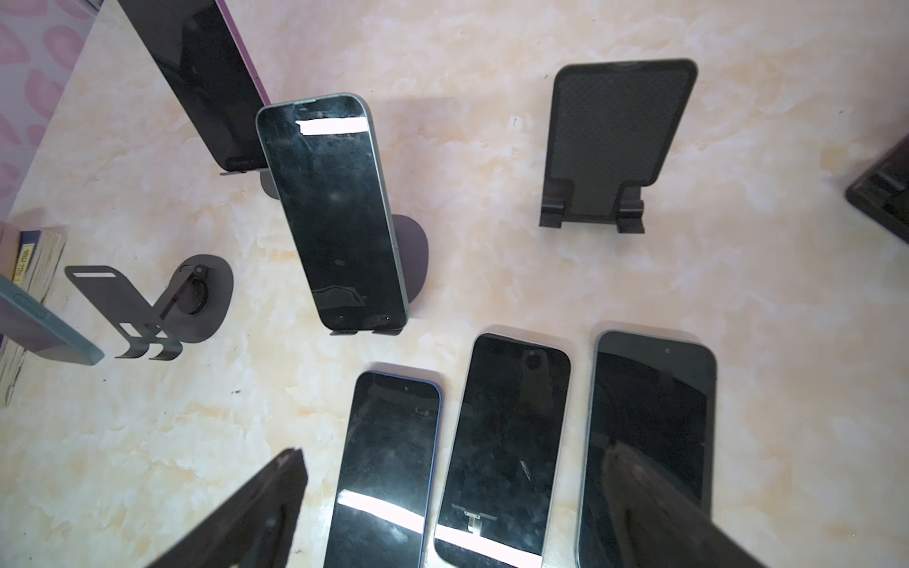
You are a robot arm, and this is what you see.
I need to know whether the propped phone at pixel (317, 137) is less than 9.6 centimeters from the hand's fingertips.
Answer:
No.
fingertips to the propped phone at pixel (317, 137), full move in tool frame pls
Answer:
The hand-frame displacement from the fingertips to the propped phone at pixel (317, 137) is 7.6 centimeters to the left, 7.6 centimeters up and 14.2 centimeters forward.
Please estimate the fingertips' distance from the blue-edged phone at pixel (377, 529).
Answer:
Something like 17.9 centimeters.
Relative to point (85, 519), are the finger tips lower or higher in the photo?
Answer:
In the photo, the finger tips appear higher than point (85, 519).
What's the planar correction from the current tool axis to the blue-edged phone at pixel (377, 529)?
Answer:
To line the gripper up with the blue-edged phone at pixel (377, 529) in its own frame, it should move 5.1 centimeters to the left and 15.8 centimeters down.
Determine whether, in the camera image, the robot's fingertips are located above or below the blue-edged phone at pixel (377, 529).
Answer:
The robot's fingertips appear above the blue-edged phone at pixel (377, 529) in the camera image.
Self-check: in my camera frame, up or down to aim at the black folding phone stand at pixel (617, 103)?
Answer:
Shift up, then it points at the black folding phone stand at pixel (617, 103).
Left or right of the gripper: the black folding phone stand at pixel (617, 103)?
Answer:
It's right for the black folding phone stand at pixel (617, 103).
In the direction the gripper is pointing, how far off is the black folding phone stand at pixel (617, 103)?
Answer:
Something like 13.0 centimeters.
